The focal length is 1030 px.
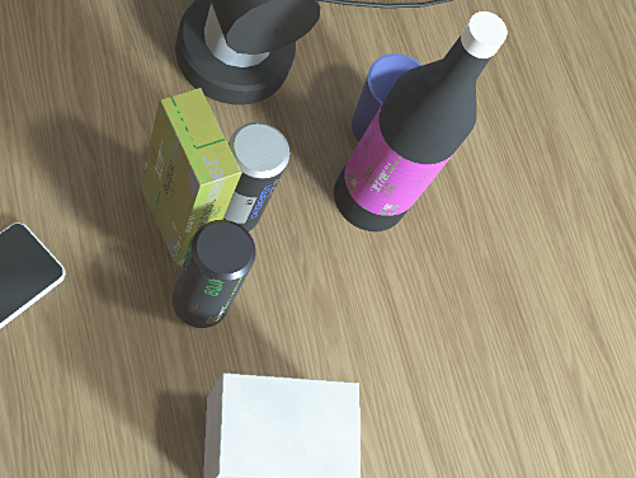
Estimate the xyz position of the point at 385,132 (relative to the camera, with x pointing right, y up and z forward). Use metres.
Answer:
(0.057, 0.091, 0.883)

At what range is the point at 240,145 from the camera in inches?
34.24

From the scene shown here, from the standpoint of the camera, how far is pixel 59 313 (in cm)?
91.3

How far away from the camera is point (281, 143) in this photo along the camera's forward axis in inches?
34.66

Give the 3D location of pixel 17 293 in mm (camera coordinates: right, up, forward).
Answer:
(-264, -47, 903)

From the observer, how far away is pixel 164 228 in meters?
0.948

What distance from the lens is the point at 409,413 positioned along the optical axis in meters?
0.959

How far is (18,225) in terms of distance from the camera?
3.038 feet

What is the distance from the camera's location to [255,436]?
0.828 metres

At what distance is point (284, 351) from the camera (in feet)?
3.125

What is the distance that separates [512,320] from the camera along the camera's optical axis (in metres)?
1.023
